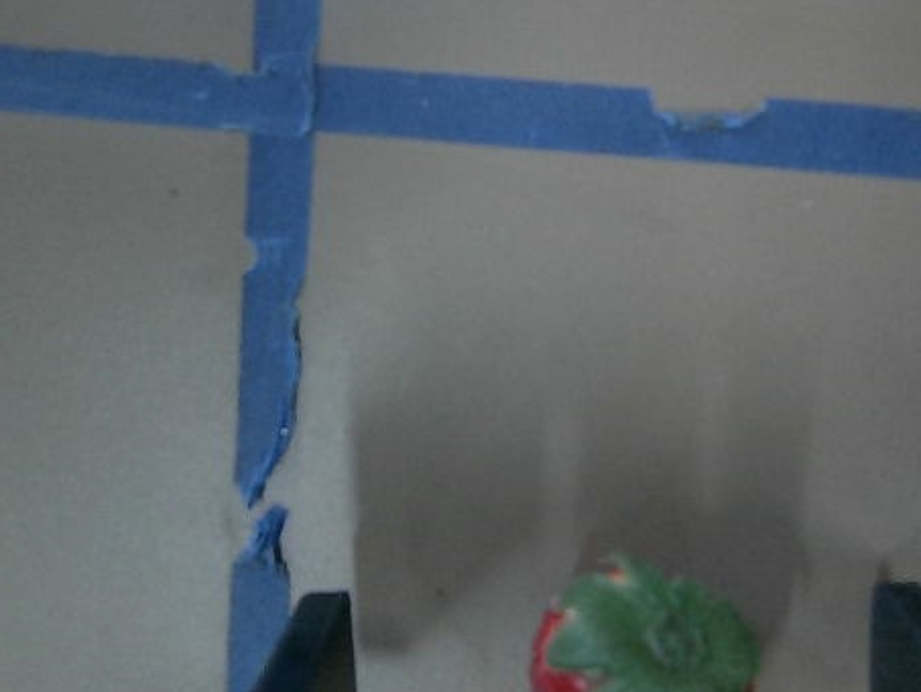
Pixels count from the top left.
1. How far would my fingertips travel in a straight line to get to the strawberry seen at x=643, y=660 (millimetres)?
37
